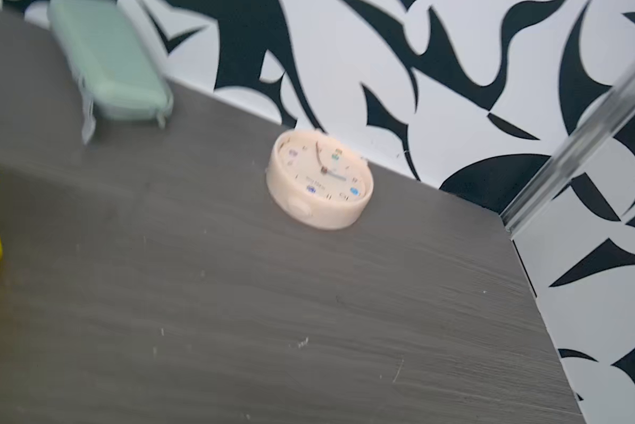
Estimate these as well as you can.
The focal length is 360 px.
[request] Is the beige clock more than 0.2 m in width?
[reply] no
[request] If I drew a straight line from the beige clock at (318, 174) to the green case at (123, 88), how long would it be in metres?
[reply] roughly 0.199 m
[request] Depth to the green case, please. Measure in metres.
[reply] The camera is 0.342 m from the green case.
